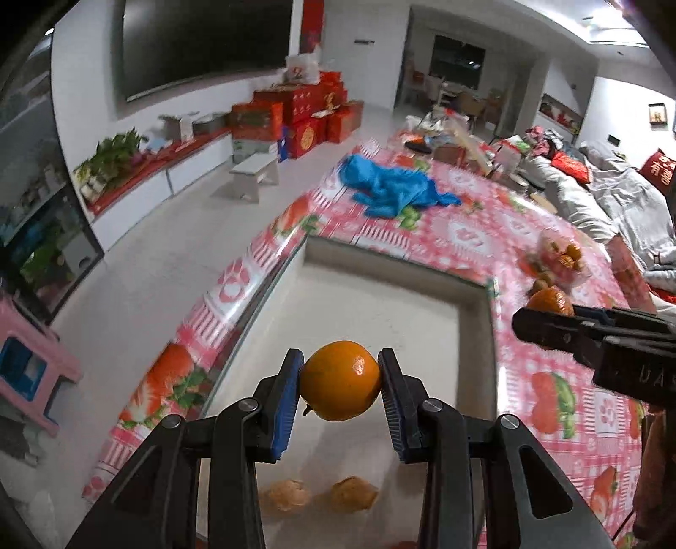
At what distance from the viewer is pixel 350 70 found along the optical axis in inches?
124.14

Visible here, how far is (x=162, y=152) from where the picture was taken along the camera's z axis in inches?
44.94

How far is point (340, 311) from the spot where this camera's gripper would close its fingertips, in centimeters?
12.2

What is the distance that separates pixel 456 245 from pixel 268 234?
26.0 centimetres

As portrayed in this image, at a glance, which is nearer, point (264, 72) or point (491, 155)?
point (491, 155)

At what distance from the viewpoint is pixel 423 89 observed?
366.1 cm

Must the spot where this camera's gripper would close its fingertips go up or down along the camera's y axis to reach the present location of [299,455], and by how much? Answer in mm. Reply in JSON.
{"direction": "down", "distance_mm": 88}

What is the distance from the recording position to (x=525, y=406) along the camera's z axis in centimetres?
19.6

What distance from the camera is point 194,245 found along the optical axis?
3.518 ft

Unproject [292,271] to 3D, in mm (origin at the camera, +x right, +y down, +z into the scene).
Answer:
(-49, -17, 262)

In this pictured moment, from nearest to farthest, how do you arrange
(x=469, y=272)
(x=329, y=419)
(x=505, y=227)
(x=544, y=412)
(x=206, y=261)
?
(x=329, y=419), (x=544, y=412), (x=469, y=272), (x=505, y=227), (x=206, y=261)

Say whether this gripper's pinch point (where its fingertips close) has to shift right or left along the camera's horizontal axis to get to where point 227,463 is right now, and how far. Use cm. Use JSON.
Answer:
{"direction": "left", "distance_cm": 2.8}

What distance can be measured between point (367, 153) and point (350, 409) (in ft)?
1.839

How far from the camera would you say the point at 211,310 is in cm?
21.1

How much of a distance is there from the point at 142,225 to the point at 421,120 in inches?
62.93

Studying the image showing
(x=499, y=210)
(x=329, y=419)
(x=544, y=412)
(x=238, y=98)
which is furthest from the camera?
(x=238, y=98)

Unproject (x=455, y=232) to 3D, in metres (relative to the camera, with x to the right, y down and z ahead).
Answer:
(0.179, -0.087, 0.373)

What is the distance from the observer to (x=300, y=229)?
12.64 inches

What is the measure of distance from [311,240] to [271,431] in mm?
230

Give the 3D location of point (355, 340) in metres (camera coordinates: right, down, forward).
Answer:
(0.014, 0.047, 0.233)

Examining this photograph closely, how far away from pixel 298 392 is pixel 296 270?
0.188 m

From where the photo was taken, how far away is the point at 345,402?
93mm

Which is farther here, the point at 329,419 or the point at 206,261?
the point at 206,261

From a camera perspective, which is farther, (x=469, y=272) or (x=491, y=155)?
(x=491, y=155)

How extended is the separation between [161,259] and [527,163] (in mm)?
2988

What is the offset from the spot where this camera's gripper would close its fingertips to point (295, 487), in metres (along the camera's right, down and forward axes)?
(-0.028, 0.094, 0.000)

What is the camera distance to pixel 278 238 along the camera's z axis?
290 millimetres
